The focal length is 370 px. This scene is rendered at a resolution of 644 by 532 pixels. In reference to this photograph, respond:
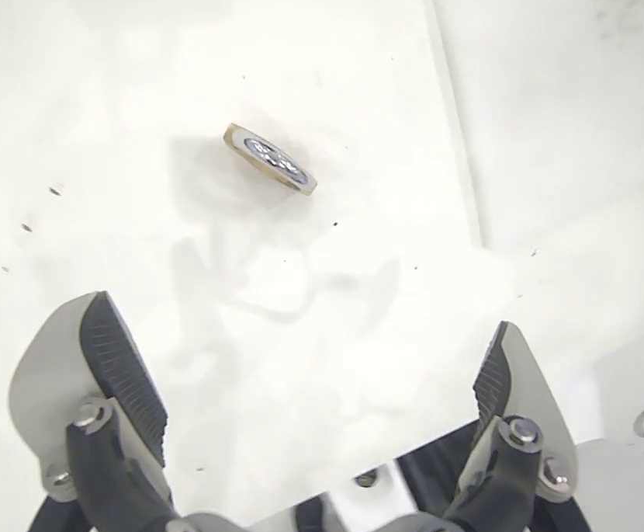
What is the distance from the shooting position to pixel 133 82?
17.7 centimetres

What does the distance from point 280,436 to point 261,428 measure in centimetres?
1.6

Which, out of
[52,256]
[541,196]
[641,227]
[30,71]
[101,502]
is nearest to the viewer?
[101,502]

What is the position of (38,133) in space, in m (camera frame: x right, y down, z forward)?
(-0.134, -0.062, 0.174)

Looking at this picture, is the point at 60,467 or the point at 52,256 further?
the point at 52,256

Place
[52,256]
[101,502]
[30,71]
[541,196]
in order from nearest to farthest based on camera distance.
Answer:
1. [101,502]
2. [30,71]
3. [52,256]
4. [541,196]

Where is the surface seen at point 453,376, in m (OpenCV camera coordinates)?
(0.095, 0.079, 0.260)

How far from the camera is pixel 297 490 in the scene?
262 millimetres

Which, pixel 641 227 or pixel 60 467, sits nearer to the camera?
pixel 60 467

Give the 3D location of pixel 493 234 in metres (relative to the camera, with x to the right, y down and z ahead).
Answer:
(0.106, -0.020, 0.233)

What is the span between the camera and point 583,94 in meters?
0.218

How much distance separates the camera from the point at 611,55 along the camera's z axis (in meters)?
0.215

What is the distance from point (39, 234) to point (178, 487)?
7.30 inches

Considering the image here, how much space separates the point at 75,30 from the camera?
0.167 meters

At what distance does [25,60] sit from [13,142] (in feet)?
0.121

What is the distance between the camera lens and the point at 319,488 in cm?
26.5

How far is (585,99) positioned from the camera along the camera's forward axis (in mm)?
219

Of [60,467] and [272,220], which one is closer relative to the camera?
[60,467]

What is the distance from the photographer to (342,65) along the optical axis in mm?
192

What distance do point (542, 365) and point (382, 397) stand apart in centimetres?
12.9

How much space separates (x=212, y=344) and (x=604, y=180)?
265 millimetres

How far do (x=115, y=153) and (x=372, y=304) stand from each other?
161 mm

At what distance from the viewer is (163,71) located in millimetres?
178
